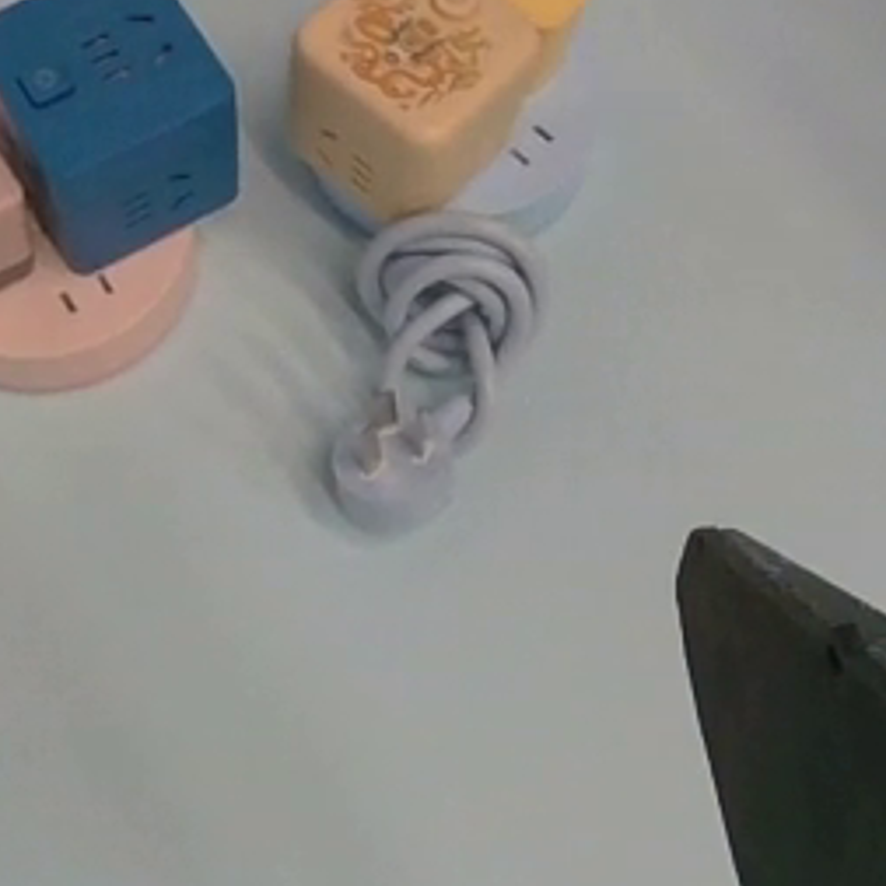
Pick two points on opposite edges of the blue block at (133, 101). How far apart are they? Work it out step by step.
True span: about 6.1 cm
Opposite edges: (18, 153), (220, 63)
Apparent span = sqrt((220 - 18)^2 + (153 - 63)^2) = 221 px
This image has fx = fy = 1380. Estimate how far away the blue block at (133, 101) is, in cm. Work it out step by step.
Distance from the camera = focal length * true span / apparent span = 1380 * 6.1 / 221 = 38.1 cm
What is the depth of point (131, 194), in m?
0.395
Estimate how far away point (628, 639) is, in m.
0.417
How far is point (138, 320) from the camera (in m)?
0.423
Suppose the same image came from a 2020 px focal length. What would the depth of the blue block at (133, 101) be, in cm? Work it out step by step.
Distance from the camera = focal length * true span / apparent span = 2020 * 6.1 / 221 = 55.8 cm
